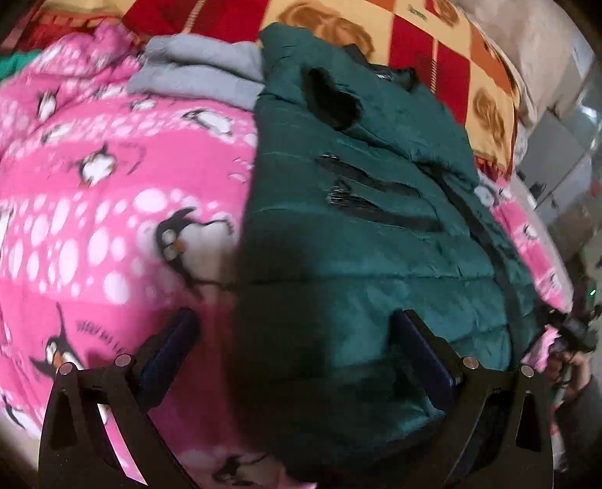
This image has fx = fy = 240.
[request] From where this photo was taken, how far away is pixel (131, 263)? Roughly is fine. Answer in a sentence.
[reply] The camera is 9 centimetres from pixel (131, 263).
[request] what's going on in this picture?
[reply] a dark green padded jacket is laid out on a pink penguin-print blanket, with folded grey fabric and a red and yellow patterned cover behind it and gripper jaws in the foreground.
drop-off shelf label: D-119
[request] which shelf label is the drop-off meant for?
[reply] D-119
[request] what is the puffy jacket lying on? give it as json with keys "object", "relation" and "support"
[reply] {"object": "puffy jacket", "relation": "on", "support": "pink blanket"}
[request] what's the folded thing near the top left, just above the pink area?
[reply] a folded grey piece of fabric
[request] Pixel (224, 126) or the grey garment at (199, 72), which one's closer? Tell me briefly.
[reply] Going with pixel (224, 126).
